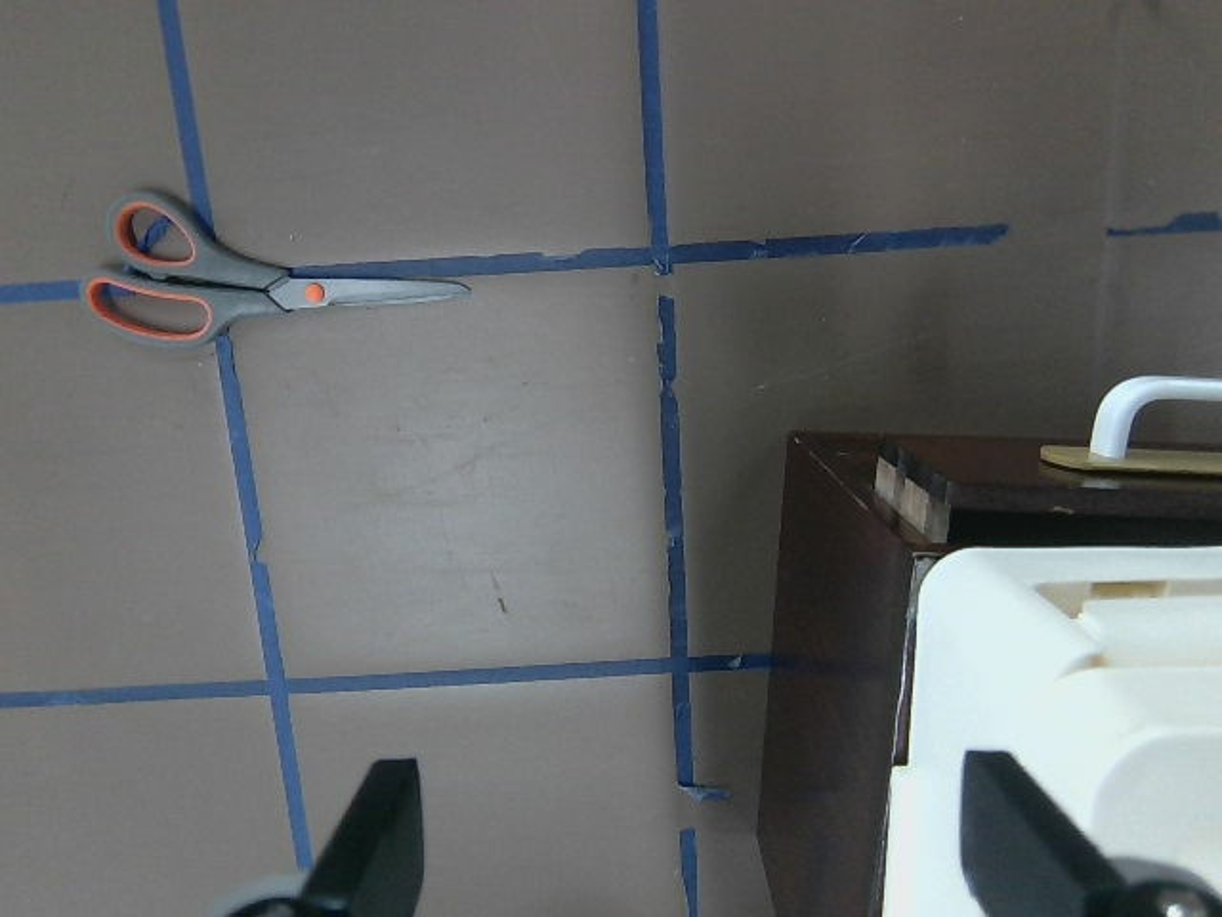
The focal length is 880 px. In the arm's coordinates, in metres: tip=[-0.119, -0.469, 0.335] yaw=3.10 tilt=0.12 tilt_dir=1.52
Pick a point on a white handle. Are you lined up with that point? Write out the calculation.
White handle: pixel (1131, 396)
Spot straight below the gripper: (638, 426)
Error right in the image ≈ 0.179 m
Error up in the image ≈ 0.040 m
Image right, in the arm's axes = (cos(yaw), sin(yaw)) = (cos(3.10), sin(3.10)) = (-0.999, 0.042)
Image up, in the arm's axes = (-sin(yaw), cos(yaw)) = (-0.042, -0.999)
Move = error right × image right + error up × image up = 0.179 × (-0.999, 0.042) + 0.040 × (-0.042, -0.999) = (-0.181, -0.032) m
Goal = tip + move = (-0.119, -0.469) + (-0.181, -0.032) = (-0.300, -0.501) m
Distance to move = √((-0.181)² + (-0.032)²) = 0.184 m
Lined up (within 0.02 m)? 0.184 ≥ 0.02, so no
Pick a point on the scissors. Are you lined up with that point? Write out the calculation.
Scissors: pixel (155, 306)
Spot straight below the gripper: (638, 426)
Error right in the image ≈ -0.258 m
Error up in the image ≈ 0.068 m
Image right, in the arm's axes = (cos(yaw), sin(yaw)) = (cos(3.10), sin(3.10)) = (-0.999, 0.042)
Image up, in the arm's axes = (-sin(yaw), cos(yaw)) = (-0.042, -0.999)
Move = error right × image right + error up × image up = -0.258 × (-0.999, 0.042) + 0.068 × (-0.042, -0.999) = (0.255, -0.079) m
Goal = tip + move = (-0.119, -0.469) + (0.255, -0.079) = (0.136, -0.548) m
Distance to move = √(0.255² + (-0.079)²) = 0.267 m
Lined up (within 0.02 m)? 0.267 ≥ 0.02, so no
